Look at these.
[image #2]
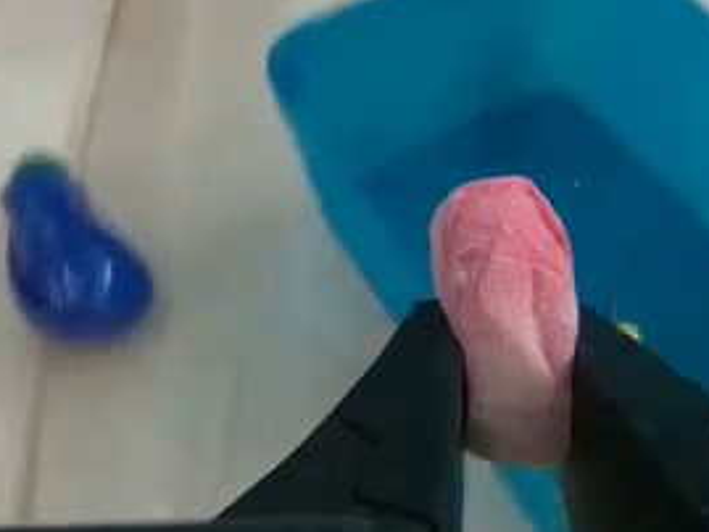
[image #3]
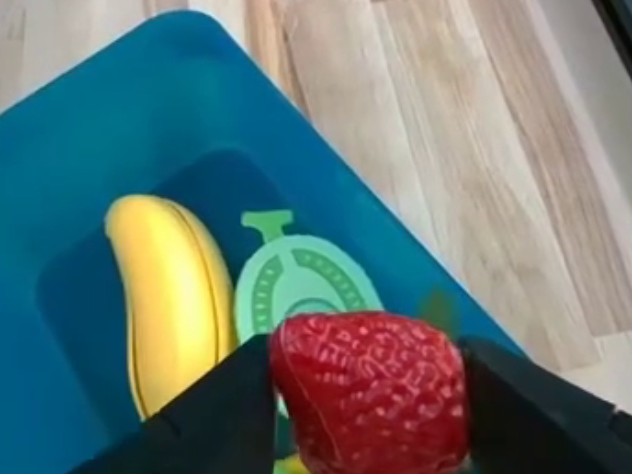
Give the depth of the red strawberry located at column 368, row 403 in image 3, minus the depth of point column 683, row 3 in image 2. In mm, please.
-159 mm
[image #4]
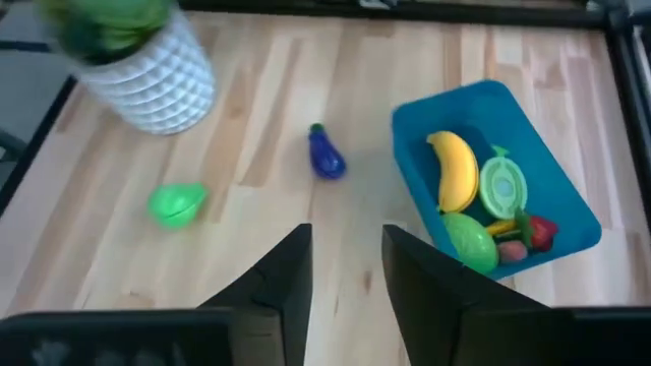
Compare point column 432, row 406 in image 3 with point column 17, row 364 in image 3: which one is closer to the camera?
point column 432, row 406 in image 3
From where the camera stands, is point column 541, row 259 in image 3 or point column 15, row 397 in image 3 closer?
point column 15, row 397 in image 3
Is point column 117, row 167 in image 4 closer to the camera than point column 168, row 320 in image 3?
no
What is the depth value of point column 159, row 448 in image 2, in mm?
258 mm
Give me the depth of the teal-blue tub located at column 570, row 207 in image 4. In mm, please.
299 mm
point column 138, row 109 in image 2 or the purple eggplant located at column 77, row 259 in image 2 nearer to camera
the purple eggplant located at column 77, row 259 in image 2
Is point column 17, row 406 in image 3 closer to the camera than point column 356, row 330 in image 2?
yes
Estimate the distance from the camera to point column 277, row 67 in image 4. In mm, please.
459 mm
